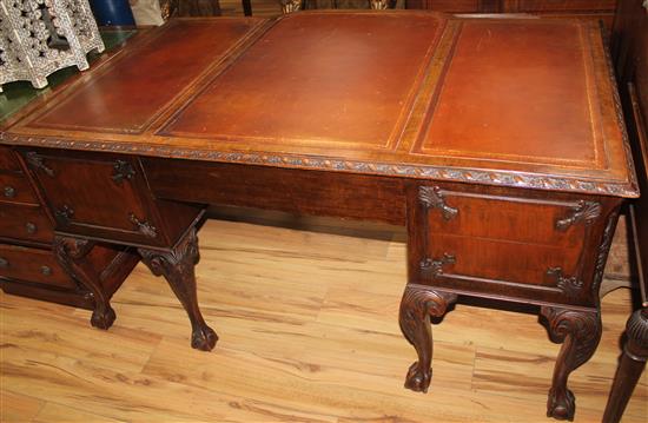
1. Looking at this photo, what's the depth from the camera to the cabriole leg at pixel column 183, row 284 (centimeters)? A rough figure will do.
around 261 centimeters
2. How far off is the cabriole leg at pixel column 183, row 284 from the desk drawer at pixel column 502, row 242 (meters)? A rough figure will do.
around 1.00 meters
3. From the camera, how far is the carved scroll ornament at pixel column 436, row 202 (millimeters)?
around 2061 millimeters
